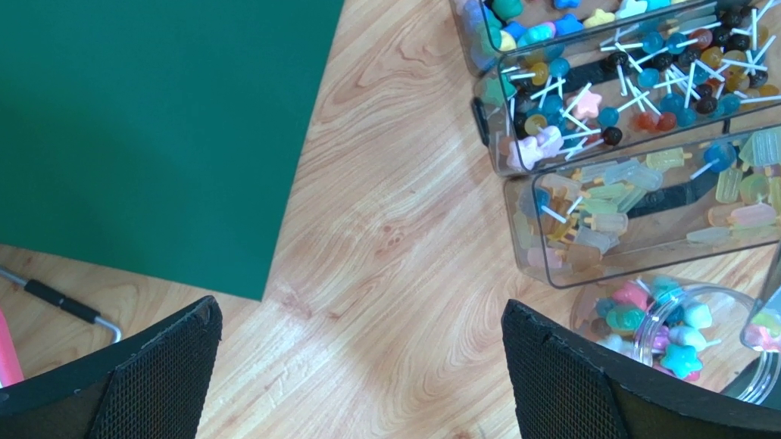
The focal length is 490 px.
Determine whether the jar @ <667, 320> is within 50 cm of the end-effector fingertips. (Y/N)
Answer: Y
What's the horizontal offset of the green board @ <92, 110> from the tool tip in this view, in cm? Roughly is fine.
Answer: left by 18
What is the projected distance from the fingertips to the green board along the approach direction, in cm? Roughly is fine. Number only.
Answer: 20
